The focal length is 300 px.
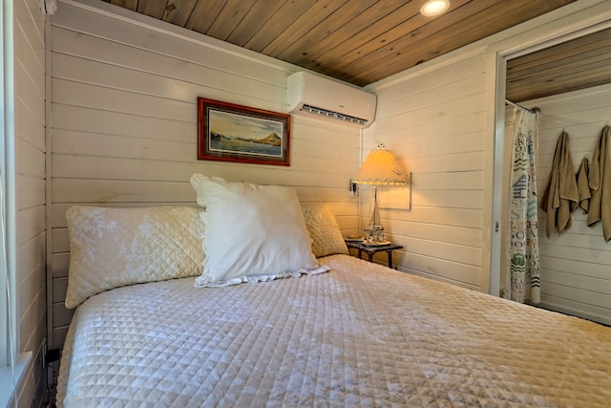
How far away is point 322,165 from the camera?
2.54 meters

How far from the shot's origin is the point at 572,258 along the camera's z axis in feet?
9.05

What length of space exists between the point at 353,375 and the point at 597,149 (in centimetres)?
316

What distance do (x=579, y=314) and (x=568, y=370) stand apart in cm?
281

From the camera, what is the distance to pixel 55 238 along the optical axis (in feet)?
4.98

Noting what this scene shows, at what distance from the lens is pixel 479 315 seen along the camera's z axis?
1055 millimetres

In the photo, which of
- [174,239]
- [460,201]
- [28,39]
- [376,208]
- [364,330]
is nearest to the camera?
[364,330]

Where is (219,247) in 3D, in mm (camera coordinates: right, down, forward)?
(-419, 213, 1437)

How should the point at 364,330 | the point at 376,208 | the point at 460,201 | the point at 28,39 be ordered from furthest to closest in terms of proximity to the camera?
the point at 376,208, the point at 460,201, the point at 28,39, the point at 364,330

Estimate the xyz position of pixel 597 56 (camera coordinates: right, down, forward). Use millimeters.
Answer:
(2017, -1017, 2051)

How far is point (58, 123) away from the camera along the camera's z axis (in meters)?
1.51

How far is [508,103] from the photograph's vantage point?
2.38 m

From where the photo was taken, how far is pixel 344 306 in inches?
44.9

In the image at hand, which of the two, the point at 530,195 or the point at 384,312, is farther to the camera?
the point at 530,195

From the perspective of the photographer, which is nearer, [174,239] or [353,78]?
[174,239]

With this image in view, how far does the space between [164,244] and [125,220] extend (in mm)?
209

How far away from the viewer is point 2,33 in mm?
875

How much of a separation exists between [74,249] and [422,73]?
2462 mm

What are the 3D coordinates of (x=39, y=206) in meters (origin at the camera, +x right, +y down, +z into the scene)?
(-1.21, 0.01, 1.35)

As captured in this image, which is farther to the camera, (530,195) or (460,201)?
(530,195)

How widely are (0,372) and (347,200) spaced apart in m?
2.31

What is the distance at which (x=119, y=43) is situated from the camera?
1660 mm

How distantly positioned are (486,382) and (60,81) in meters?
2.12
